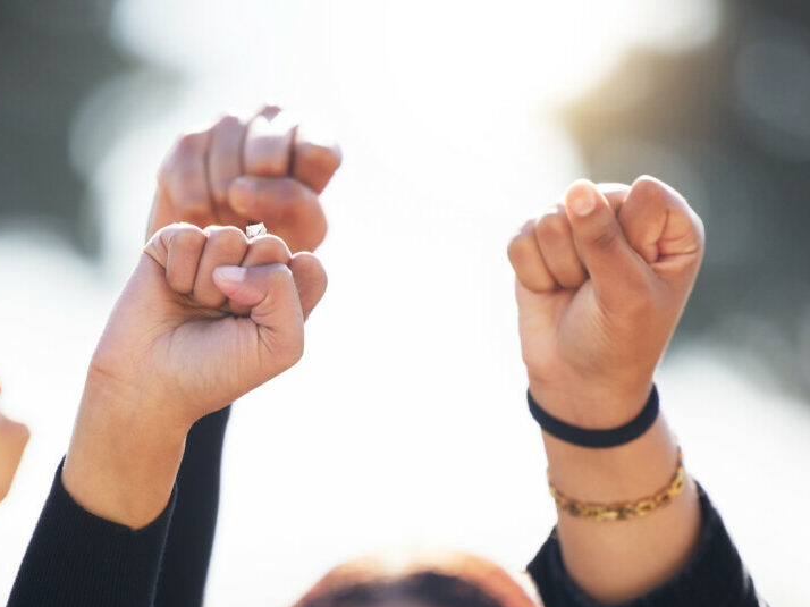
How far off is the black hair tie bracelet seen at (597, 433) from whoever took this picture? [millimetres]
roughly 728 mm
Taking depth into account, what's the distance between the gold chain bracelet seen at (624, 506) and the black hair tie bracelet seen at (597, 433)? [millimetres]
roughly 38 mm
please estimate depth for the gold chain bracelet seen at (624, 506)
[millimetres]
roughly 737 mm
What's the range from the camera to the point at (614, 416)? [millimetres]
roughly 726 mm
